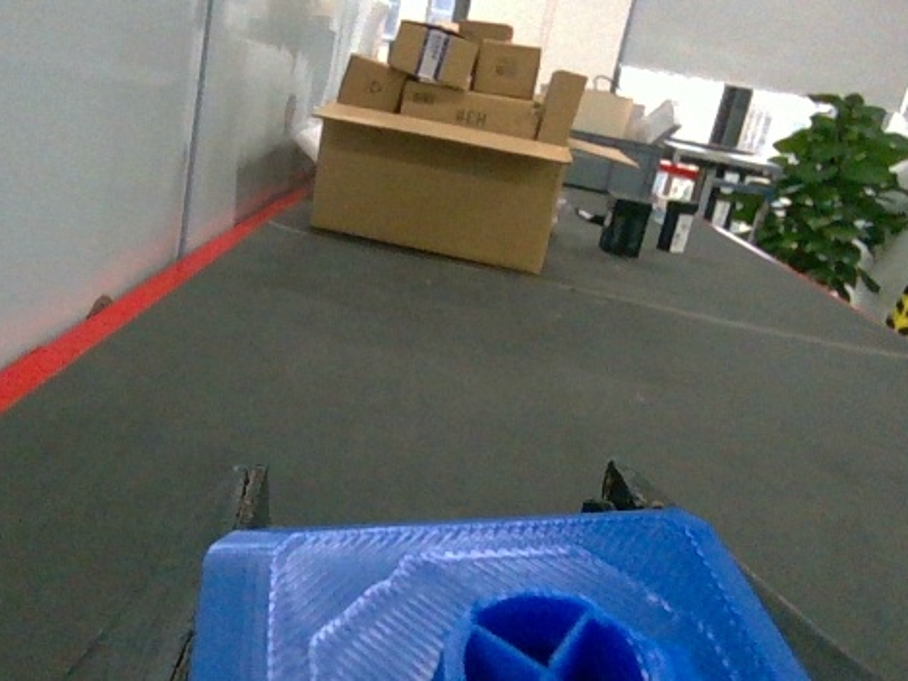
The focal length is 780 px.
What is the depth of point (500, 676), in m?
0.061
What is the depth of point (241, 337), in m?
0.933
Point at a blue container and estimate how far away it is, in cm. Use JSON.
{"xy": [603, 627], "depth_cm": 6.4}
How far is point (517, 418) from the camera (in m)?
0.845
